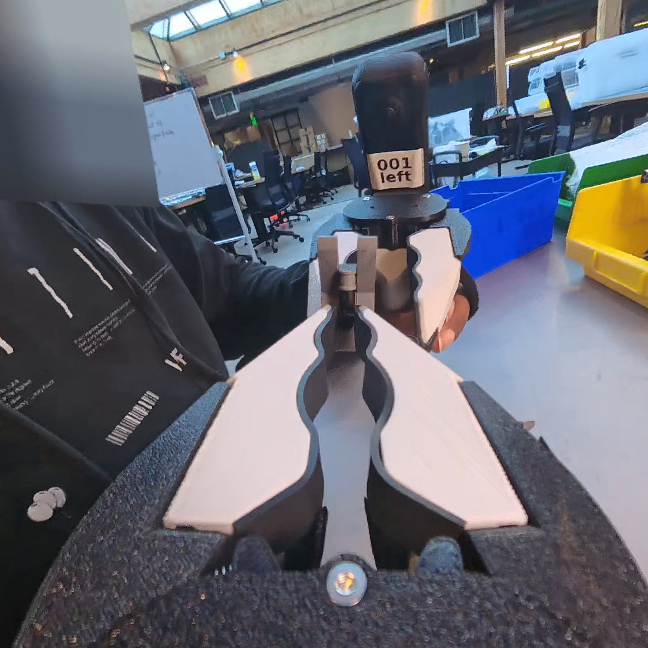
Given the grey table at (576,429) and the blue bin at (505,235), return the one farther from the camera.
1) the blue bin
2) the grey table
1
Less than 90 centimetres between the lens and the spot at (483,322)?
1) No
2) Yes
2
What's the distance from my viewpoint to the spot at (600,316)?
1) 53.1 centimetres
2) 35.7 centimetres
2
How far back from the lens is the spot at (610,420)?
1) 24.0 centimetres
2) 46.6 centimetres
1
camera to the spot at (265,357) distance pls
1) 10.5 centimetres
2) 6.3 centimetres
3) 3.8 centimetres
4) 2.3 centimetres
1
